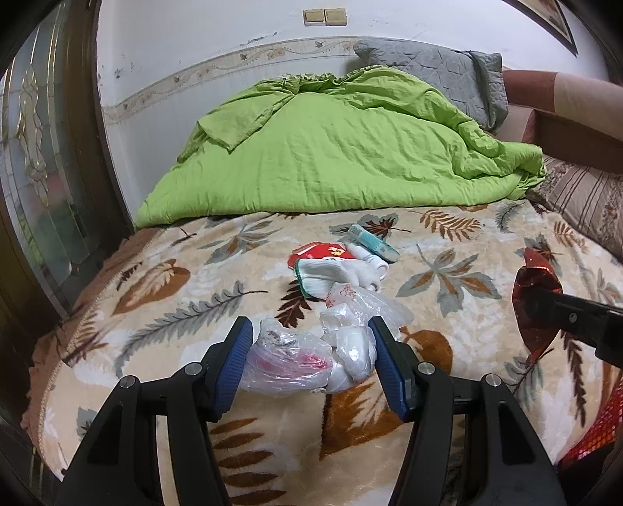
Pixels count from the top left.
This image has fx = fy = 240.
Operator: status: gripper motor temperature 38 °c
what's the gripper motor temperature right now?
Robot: the gripper motor is at 38 °c.
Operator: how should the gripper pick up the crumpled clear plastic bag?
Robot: pinch a loose fold of the plastic gently and lift slowly so it doesn't tear or slip.
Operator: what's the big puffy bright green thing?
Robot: it's a quilt bunched up on the bed.
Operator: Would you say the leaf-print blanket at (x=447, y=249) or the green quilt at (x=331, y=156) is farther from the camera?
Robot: green quilt
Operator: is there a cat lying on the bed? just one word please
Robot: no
